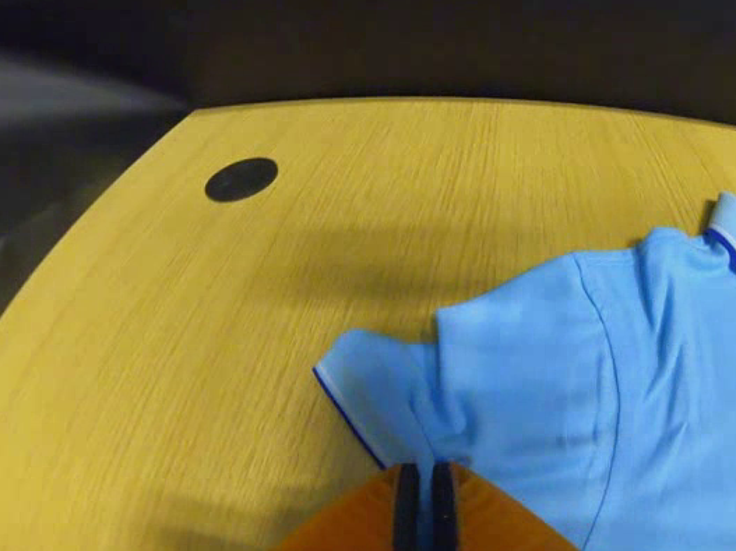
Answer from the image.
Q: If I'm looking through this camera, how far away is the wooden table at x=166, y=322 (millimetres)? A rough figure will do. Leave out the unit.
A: 202
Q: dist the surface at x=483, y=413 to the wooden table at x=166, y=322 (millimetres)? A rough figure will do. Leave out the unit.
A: 152
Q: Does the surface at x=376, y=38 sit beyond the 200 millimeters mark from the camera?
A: yes
